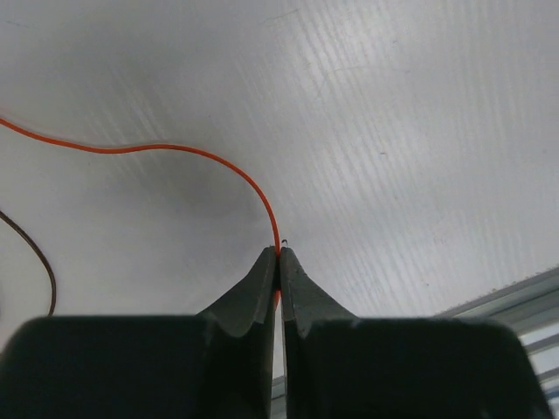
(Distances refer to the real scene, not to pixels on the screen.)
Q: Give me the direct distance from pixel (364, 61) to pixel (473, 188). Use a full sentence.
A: Taking depth into account, pixel (364, 61) and pixel (473, 188) are 8.3 cm apart.
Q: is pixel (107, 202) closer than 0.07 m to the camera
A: no
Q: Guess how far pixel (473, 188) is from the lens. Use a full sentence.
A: Pixel (473, 188) is at a depth of 16.9 cm.
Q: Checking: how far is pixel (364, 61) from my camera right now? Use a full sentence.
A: The camera is separated from pixel (364, 61) by 14.3 cm.
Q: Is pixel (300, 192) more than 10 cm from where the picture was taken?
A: yes
